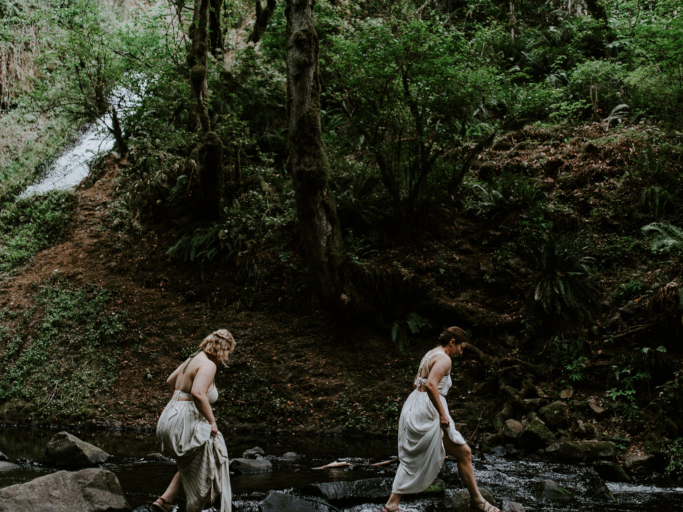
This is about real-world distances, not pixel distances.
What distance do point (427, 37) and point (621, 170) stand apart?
19.1ft

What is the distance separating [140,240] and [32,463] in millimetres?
7425

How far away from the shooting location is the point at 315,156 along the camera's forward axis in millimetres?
10482

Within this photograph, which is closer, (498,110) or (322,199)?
(322,199)

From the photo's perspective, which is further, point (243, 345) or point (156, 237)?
point (156, 237)

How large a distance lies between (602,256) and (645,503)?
593 centimetres

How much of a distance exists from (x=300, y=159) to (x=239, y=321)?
12.2 feet

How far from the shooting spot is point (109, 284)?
1309cm

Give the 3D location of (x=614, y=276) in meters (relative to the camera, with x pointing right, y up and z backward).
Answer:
(5.06, -0.36, -10.77)

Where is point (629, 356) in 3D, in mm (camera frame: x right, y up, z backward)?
(4534, -1576, -9223)

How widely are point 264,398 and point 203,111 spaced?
652 cm

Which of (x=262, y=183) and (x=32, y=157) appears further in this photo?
(x=32, y=157)

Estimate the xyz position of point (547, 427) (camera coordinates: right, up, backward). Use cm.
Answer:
(306, -253, -870)

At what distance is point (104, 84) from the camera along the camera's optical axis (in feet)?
47.4

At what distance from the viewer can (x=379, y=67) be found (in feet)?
36.7

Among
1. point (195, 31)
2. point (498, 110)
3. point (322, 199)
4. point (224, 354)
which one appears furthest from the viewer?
point (498, 110)

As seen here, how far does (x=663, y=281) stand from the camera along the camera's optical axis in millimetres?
9551

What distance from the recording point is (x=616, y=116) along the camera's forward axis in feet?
50.1

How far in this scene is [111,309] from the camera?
12.4m

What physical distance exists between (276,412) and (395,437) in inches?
85.4

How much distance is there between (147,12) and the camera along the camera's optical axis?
2292cm

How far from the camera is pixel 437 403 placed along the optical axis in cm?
552

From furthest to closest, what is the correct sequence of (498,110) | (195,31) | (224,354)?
1. (498,110)
2. (195,31)
3. (224,354)
